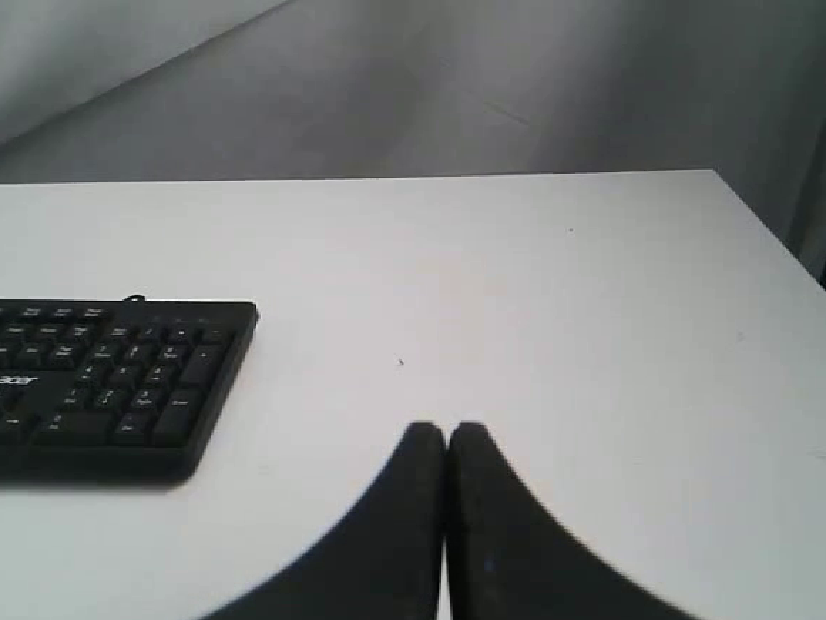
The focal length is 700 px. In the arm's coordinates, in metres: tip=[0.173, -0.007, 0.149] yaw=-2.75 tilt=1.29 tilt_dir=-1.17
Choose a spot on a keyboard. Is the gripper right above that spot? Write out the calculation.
Keyboard: pixel (104, 391)
Spot straight below the gripper: below the image
Offset right in the image ≈ -0.180 m
Offset up in the image ≈ 0.202 m
Image right, in the arm's axes = (cos(yaw), sin(yaw)) = (cos(-2.75), sin(-2.75)) = (-0.924, -0.382)
Image up, in the arm's axes = (-sin(yaw), cos(yaw)) = (0.382, -0.924)
Move = offset right · image right + offset up · image up = -0.180 · (-0.924, -0.382) + 0.202 · (0.382, -0.924) = (0.243, -0.118) m
Target = tip + move = (0.173, -0.007) + (0.243, -0.118) = (0.416, -0.125) m
Distance to move = √(0.243² + (-0.118)²) = 0.270 m
Lined up (within 0.02 m)? 0.270 ≥ 0.02, so no
